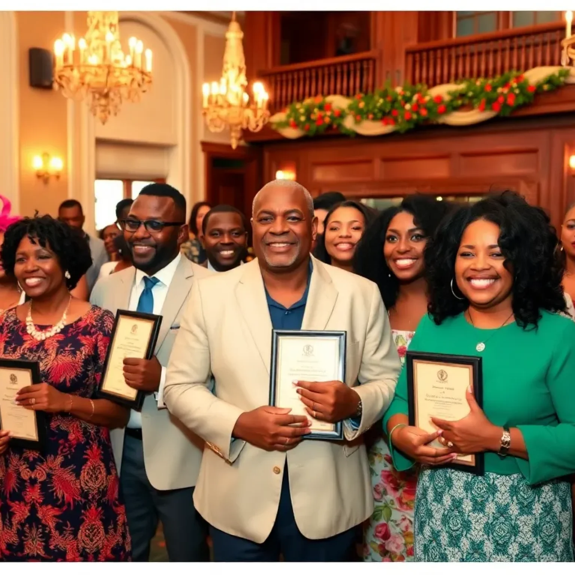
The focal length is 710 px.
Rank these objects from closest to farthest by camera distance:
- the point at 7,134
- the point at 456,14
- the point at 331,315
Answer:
the point at 331,315
the point at 7,134
the point at 456,14

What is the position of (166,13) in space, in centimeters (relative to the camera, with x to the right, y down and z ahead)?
(-184, -416, 1073)

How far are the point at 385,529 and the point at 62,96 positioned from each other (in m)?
8.44

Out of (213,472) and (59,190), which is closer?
(213,472)

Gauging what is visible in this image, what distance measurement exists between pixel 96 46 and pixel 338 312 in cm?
527

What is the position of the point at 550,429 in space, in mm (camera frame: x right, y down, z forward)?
(746, 401, 2006)

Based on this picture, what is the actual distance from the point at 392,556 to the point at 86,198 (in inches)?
322

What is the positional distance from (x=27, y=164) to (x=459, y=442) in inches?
335

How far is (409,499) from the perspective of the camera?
2.75 metres

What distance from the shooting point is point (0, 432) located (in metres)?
2.52

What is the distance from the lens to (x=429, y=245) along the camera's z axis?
237 centimetres

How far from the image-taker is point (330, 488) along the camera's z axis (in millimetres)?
2275

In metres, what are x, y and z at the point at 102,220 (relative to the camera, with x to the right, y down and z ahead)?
(-2.76, -1.00, 10.55)

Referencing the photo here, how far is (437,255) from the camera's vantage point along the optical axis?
2281 mm

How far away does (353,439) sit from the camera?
234 centimetres

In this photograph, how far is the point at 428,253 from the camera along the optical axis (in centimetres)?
232

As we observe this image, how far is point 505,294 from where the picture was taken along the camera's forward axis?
2.13m

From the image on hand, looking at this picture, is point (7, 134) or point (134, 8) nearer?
point (134, 8)

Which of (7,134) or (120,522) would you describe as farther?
(7,134)

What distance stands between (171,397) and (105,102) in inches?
210

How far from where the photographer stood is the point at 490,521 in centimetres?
204

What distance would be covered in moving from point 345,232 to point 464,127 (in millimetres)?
6659

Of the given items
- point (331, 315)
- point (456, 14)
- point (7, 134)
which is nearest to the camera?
point (331, 315)
